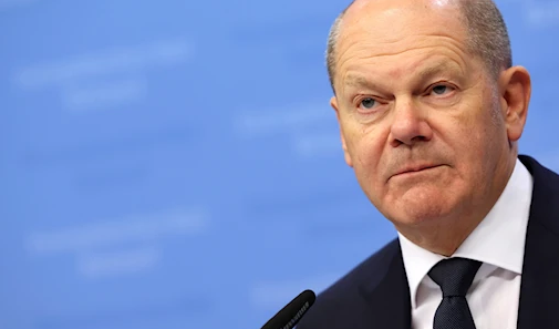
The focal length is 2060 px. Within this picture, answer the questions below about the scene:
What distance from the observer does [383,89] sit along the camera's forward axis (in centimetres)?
500

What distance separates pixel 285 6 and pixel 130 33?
2.10ft

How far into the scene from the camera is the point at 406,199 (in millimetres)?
4968

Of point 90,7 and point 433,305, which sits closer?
point 433,305

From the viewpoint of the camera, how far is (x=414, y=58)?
4948 millimetres

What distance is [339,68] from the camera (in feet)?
17.5

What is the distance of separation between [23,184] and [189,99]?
78cm

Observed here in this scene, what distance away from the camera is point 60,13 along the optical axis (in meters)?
7.85

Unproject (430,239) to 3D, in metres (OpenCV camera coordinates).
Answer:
(0.38, 0.19, 5.24)

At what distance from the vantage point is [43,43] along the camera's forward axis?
25.7 feet

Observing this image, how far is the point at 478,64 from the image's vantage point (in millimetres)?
5072

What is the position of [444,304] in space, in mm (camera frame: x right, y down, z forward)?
(407, 344, 5081)

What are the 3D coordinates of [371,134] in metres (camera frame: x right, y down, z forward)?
(0.23, -0.07, 5.07)

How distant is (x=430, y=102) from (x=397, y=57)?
13 cm

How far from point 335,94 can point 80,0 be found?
257 cm

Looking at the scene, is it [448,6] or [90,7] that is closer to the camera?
[448,6]

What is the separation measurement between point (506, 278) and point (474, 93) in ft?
1.57

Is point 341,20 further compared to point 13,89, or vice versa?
point 13,89

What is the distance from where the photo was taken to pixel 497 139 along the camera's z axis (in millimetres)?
5100

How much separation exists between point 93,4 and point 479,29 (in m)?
2.95

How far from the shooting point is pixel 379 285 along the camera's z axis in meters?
5.65
